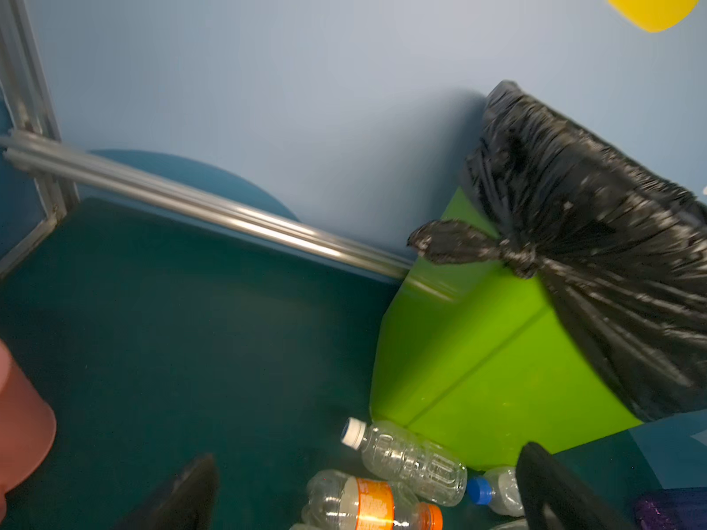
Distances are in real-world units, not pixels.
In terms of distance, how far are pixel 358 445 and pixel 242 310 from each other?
25.1 cm

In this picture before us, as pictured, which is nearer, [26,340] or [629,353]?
[629,353]

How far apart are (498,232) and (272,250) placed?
43.2 cm

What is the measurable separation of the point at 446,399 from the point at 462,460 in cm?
16.0

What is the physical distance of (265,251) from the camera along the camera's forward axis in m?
0.564

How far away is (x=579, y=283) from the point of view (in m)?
0.198

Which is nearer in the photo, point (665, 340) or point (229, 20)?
point (665, 340)

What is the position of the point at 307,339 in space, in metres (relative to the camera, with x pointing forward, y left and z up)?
(0.468, 0.073, -0.114)

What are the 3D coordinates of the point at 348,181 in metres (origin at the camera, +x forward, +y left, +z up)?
(0.503, 0.008, 0.125)

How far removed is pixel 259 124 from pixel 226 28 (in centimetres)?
10.3

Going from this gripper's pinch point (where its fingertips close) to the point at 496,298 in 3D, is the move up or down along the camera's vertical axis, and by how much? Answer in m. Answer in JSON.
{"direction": "up", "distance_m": 0.032}

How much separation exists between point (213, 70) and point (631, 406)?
0.583 m

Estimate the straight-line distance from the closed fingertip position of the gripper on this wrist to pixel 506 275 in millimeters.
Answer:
190

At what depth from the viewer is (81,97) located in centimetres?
42.4

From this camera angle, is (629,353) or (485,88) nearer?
(629,353)

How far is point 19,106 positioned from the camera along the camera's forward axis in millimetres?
401

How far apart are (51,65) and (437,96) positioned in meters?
0.489

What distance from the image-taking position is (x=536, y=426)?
327 mm

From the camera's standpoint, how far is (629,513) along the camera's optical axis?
0.481 metres

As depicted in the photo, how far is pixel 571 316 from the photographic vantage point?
0.715ft

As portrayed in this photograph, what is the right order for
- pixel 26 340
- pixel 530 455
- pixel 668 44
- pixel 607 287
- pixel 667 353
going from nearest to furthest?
pixel 530 455
pixel 607 287
pixel 667 353
pixel 26 340
pixel 668 44

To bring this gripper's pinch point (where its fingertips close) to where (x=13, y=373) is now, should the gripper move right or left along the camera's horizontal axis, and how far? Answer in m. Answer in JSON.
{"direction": "left", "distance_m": 0.262}

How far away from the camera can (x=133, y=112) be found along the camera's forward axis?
0.436 m

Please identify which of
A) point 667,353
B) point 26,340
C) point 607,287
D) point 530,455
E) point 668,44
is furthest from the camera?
point 668,44

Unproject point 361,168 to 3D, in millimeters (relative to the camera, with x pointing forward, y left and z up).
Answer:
(489, -13, 141)

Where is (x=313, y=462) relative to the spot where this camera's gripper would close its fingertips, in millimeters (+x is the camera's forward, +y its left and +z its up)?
(261, 51, -170)

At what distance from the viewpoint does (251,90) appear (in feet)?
1.378
